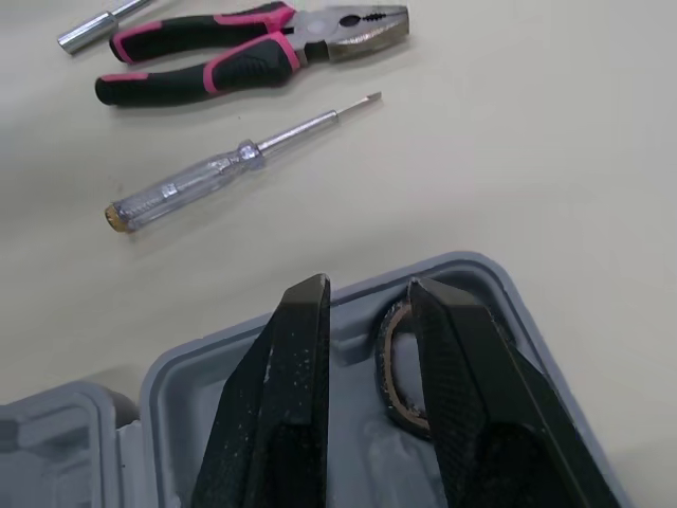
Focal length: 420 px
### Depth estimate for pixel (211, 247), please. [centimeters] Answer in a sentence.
From where the picture was taken, pixel (211, 247) is about 17 cm away.

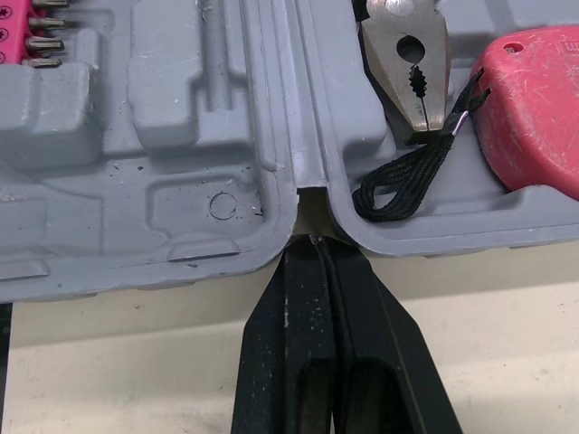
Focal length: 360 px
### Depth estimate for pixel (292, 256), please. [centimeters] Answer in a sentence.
From where the picture was taken, pixel (292, 256) is about 8 cm away.

